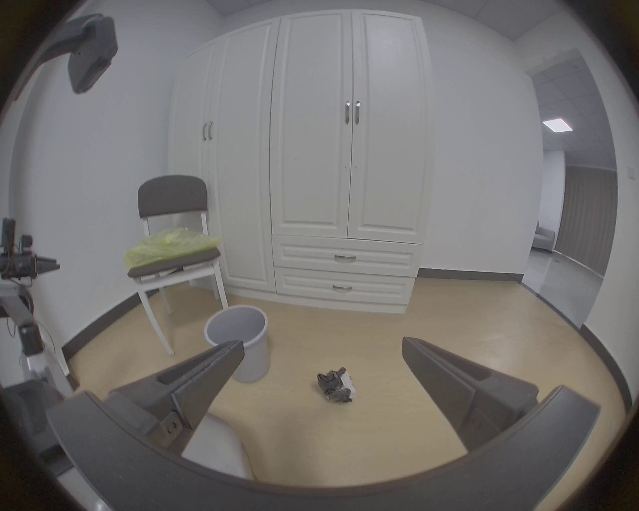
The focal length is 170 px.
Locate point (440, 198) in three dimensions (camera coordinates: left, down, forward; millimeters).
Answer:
(-986, -471, 1186)

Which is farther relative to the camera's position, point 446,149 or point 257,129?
point 446,149

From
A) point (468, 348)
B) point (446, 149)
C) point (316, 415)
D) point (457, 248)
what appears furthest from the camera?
point (457, 248)

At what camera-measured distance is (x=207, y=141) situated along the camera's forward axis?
2.518ft

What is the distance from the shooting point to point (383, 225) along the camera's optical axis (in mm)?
803

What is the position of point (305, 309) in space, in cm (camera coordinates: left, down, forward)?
(8.3, 32.2, 102.0)

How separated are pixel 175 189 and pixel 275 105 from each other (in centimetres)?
67.6

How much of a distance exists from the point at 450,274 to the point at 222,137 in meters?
2.042

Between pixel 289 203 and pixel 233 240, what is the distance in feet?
1.374

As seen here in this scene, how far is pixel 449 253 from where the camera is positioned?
4.336ft

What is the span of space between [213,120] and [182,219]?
662 millimetres

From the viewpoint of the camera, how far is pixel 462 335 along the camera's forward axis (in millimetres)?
740

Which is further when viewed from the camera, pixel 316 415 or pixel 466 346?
pixel 466 346

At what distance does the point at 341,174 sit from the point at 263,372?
2.987 feet

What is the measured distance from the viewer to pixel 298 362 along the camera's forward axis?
0.661m

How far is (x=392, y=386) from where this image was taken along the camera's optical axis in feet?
1.769

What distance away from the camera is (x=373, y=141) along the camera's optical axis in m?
0.676

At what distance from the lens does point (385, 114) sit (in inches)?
24.31

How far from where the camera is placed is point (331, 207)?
2.665ft

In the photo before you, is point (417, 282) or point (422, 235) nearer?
point (422, 235)

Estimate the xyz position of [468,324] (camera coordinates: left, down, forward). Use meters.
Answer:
(-0.921, 0.423, 0.816)

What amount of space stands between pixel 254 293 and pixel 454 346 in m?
1.212

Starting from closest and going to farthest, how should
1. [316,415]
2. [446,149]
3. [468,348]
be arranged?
1. [316,415]
2. [468,348]
3. [446,149]
